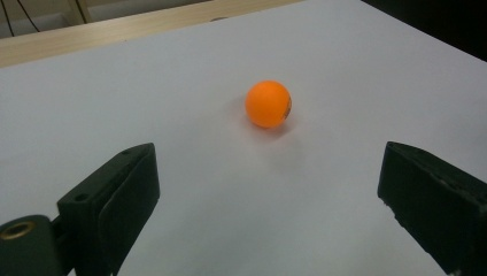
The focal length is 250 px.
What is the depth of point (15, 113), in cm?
20.6
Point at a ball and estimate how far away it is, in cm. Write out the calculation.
Location: (267, 104)
Edges: (268, 81), (268, 129)
Span in pixels = 129 − 81 = 48 px
Real span ≈ 4.0 cm
Distance from the camera = focal length × real span / span in pixels = 250 × 4.0 / 48 = 20.8 cm
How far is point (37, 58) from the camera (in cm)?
27.9
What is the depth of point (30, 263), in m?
0.050
